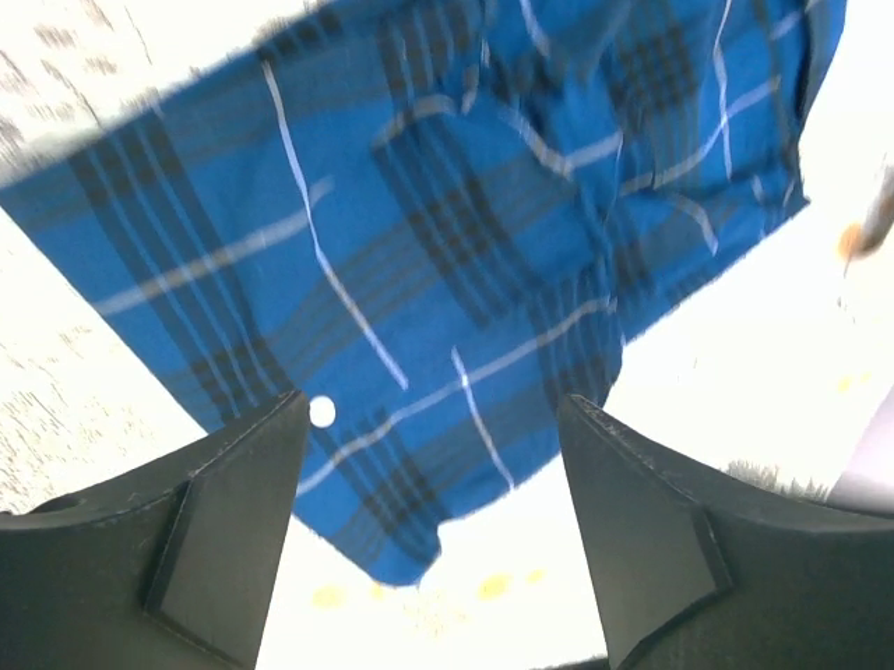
If the robot picked up the white button at (x=321, y=405), which way would it have to carry it in the image to reach the plaid cloth at (x=416, y=212), down or up?
up
In terms of horizontal position, is the gripper to the right of the white button at (x=321, y=405)? Reply YES or NO.
YES
Does pushing the gripper 13 inches ahead make its fingertips undershoot the plaid cloth at (x=416, y=212)? Reply YES or NO.
NO
